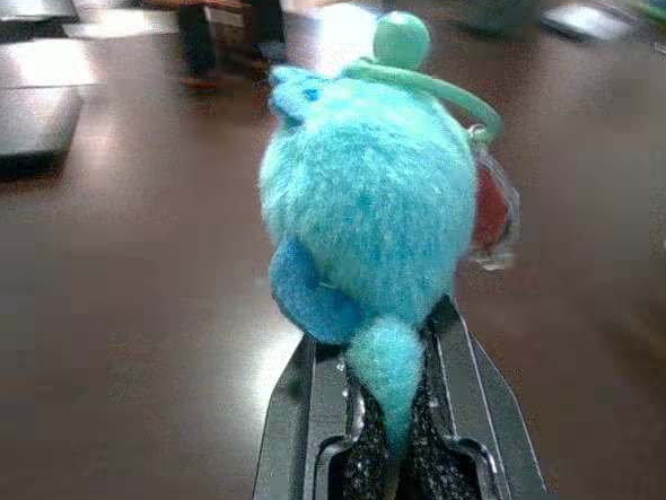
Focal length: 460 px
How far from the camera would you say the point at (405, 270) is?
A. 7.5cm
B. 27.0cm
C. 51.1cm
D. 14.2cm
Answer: A
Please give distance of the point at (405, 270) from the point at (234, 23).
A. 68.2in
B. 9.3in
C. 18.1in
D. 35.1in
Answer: C
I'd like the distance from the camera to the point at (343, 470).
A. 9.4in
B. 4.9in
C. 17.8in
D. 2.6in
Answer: D
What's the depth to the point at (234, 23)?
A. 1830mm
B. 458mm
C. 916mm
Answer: B
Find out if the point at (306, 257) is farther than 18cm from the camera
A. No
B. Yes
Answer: A
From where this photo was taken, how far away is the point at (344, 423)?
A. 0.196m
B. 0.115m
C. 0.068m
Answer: C
